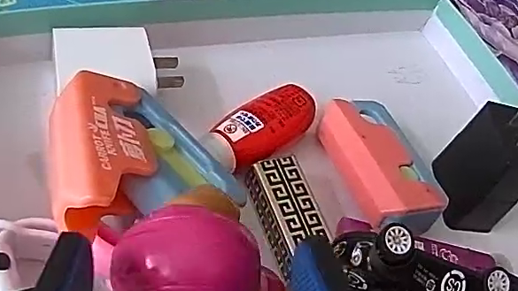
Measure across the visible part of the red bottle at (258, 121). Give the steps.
True span ≈ 2.5 cm
Endpoints: (248, 103), (277, 152)
Span in pixels = √((277 − 248)² + (152 − 103)²) = 57 px
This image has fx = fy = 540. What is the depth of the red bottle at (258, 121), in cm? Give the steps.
Depth = focal length × true span / span in pixels = 540 × 2.5 / 57 = 23.7 cm
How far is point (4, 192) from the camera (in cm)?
20.3
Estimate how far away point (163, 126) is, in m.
0.193
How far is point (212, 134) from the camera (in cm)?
22.2
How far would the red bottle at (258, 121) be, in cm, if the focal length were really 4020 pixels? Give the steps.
Depth = focal length × true span / span in pixels = 4020 × 2.5 / 57 = 176.3 cm
